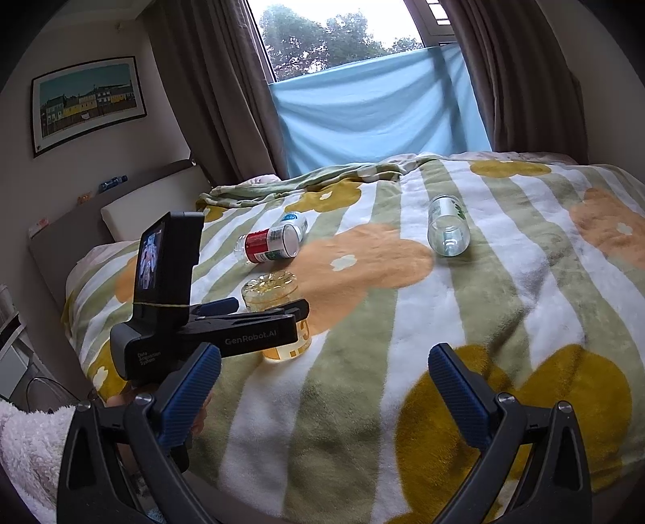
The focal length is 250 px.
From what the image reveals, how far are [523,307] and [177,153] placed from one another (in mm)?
1602

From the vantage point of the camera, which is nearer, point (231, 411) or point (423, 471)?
point (423, 471)

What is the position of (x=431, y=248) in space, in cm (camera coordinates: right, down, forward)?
(15.8, -3.7, 33.7)

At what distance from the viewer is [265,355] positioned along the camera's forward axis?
251 mm

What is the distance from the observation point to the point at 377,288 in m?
0.30

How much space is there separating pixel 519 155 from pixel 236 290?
108.2 cm

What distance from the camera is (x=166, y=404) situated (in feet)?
0.20

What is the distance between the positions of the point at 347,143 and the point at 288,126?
32.5cm

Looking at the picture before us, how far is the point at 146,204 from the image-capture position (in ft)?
2.96

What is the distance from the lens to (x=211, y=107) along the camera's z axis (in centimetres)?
99.7

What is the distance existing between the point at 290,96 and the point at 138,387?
134.0 cm

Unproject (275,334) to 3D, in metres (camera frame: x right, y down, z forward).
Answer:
(-0.033, 0.041, 0.167)

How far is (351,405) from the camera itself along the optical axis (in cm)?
17.3

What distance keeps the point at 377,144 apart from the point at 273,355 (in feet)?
3.84

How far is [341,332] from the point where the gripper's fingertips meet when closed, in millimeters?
128

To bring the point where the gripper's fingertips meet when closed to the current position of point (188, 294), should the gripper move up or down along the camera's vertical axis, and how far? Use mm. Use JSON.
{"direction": "up", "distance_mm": 23}

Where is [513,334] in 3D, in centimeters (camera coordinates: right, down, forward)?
(16.7, 5.3, 16.6)

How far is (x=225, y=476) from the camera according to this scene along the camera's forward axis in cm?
14.4

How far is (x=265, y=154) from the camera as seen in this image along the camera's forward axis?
109.9 cm

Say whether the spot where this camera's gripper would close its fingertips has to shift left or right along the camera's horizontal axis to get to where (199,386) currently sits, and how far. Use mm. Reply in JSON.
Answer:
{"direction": "left", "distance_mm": 52}

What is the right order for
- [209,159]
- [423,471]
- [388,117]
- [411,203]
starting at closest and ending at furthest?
[423,471], [411,203], [388,117], [209,159]

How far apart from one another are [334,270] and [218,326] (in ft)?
0.79

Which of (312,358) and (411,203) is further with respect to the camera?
(411,203)

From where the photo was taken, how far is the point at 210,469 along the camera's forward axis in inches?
5.89

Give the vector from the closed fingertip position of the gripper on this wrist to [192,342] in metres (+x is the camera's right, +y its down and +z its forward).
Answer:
(-0.080, 0.005, 0.002)

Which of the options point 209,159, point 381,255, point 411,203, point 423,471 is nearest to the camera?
point 423,471

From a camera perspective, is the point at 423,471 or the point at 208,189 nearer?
the point at 423,471
